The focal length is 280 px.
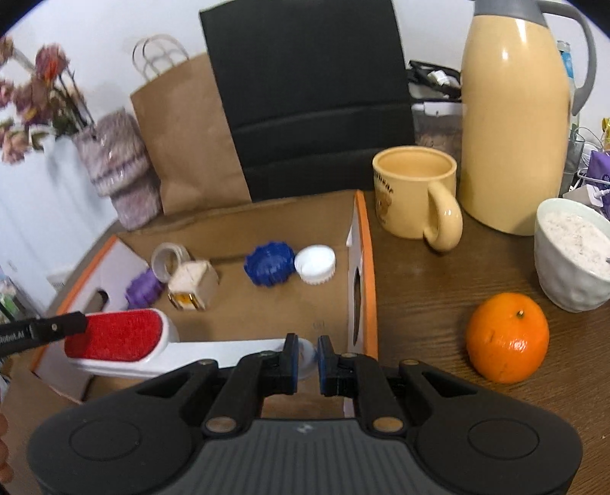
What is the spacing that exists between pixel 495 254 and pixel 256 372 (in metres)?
0.29

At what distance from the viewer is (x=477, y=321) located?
170mm

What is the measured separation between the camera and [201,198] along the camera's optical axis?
0.47 metres

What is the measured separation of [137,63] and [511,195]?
0.65 m

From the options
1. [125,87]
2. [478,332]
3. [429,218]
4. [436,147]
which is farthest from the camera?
[125,87]

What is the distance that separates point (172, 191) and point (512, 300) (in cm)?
55.3

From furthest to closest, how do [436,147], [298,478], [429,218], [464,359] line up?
1. [436,147]
2. [429,218]
3. [464,359]
4. [298,478]

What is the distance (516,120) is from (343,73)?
21.3 centimetres

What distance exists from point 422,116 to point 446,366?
0.31m

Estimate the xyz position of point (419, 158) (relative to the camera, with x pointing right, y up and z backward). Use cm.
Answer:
(13.8, 14.3, -30.5)

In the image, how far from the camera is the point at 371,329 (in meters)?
0.15

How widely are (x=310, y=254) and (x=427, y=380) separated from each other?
8.62 inches

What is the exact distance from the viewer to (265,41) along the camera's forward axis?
268 millimetres

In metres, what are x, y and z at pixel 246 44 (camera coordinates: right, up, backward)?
(-0.077, 0.301, -0.272)

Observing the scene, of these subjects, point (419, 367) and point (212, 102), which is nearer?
point (419, 367)

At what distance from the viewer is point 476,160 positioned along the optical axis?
0.26 metres

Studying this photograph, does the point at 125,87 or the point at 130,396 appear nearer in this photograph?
the point at 130,396

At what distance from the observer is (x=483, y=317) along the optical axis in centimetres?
16.5

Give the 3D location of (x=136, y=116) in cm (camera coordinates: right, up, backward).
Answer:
(-32.9, 30.9, -41.3)

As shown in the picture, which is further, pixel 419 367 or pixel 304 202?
pixel 304 202

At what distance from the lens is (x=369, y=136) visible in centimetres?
34.4

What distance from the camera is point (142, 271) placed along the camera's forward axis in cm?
35.5

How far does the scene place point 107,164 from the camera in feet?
1.31
